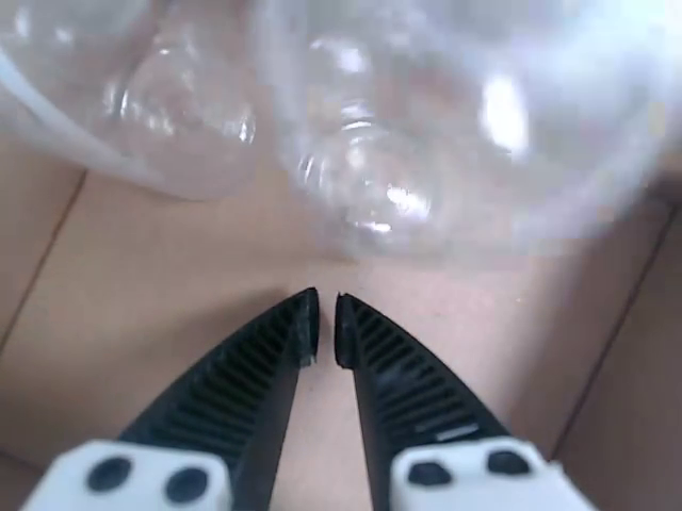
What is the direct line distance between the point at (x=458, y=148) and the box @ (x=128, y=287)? Just about 0.102 m.
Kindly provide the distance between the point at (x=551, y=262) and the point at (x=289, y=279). My estimate is 0.077 m.
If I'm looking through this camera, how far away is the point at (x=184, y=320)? Estimated at 0.137 m.
